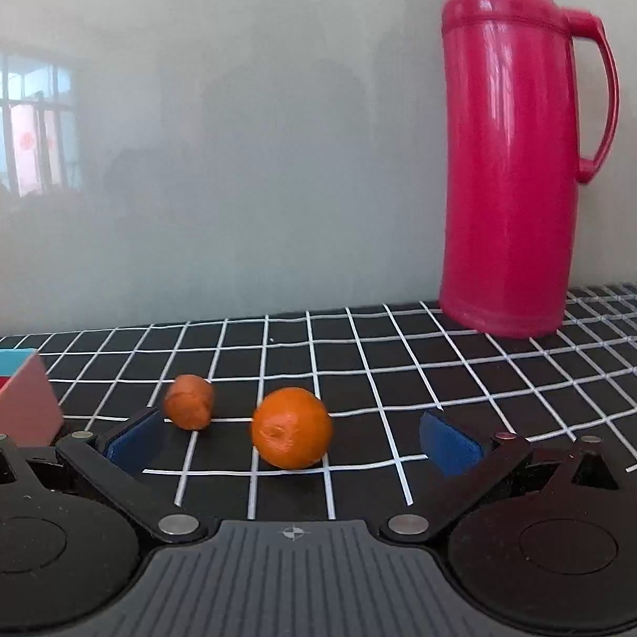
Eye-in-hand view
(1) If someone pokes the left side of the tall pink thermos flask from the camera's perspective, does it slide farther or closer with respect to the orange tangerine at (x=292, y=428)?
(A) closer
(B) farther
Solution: (B) farther
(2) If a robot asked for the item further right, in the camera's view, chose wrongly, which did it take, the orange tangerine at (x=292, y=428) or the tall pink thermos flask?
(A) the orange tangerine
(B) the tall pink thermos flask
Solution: (A) the orange tangerine
